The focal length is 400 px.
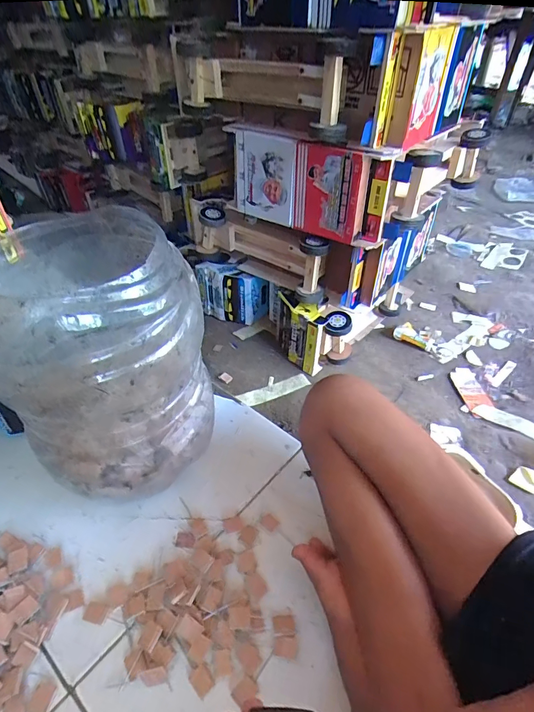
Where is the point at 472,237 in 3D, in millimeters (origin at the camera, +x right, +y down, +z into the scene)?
(723, -416, 1409)

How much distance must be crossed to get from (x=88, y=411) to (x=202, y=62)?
27.26 inches

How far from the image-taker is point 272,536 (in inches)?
20.55

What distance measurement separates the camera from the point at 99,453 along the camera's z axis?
1.498 feet

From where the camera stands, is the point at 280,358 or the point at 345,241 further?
the point at 280,358

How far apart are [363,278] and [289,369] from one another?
0.856 ft

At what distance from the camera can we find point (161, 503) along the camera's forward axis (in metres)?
0.56

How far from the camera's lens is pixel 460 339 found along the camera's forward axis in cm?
104.9

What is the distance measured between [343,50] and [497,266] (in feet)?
3.12

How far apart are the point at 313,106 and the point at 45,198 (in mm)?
1386

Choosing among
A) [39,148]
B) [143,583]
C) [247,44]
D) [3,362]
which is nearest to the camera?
[3,362]

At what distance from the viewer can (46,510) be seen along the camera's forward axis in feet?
1.79

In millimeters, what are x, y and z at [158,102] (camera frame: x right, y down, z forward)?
(-268, -629, 995)

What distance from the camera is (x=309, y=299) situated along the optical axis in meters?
0.86

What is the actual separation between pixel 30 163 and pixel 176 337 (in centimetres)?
161.6

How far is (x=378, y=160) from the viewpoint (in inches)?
25.19

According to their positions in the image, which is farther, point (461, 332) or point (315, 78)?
point (461, 332)

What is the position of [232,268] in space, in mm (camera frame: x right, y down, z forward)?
(-86, -219, 1004)

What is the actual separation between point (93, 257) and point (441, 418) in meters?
0.71

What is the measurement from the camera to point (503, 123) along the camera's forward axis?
2.15 m

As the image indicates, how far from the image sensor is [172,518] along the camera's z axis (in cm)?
54.4

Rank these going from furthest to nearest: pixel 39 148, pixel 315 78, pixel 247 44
pixel 39 148 → pixel 247 44 → pixel 315 78

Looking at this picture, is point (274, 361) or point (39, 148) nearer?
point (274, 361)
